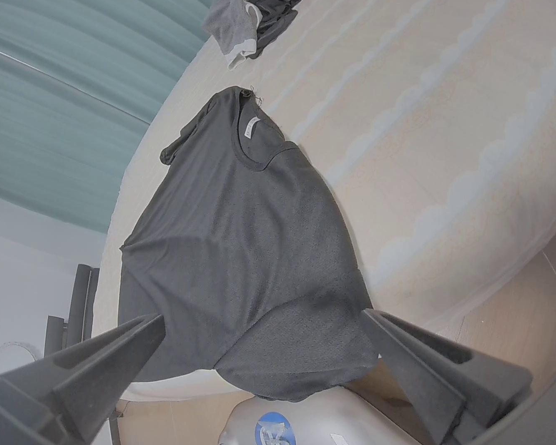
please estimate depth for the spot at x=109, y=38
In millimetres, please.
886 millimetres
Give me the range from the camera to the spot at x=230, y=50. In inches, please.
15.4 inches
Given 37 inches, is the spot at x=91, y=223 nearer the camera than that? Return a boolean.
false
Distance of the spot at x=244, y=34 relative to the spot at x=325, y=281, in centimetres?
45.5 centimetres
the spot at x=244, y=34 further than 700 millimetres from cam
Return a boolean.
false
